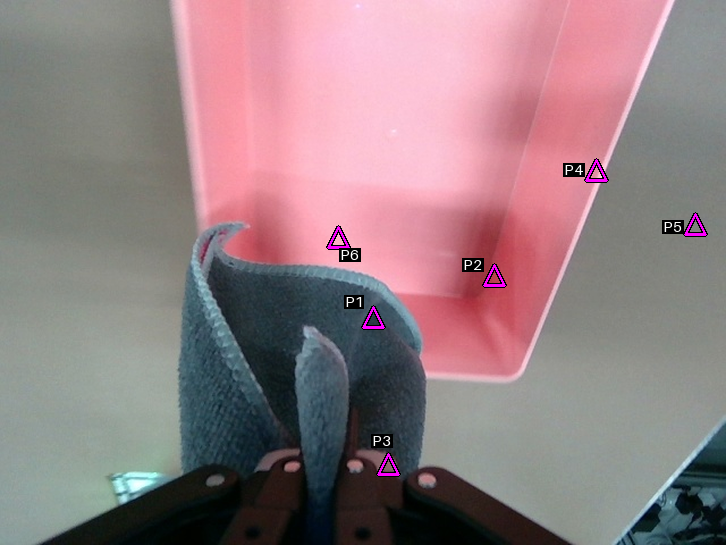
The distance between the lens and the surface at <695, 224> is 400 millimeters.
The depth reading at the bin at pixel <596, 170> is 274 millimeters.
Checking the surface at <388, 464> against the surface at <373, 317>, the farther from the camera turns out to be the surface at <373, 317>.
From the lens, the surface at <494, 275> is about 416 millimeters away.
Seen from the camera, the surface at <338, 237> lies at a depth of 401 millimeters.
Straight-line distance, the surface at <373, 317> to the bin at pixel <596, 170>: 169 millimeters.
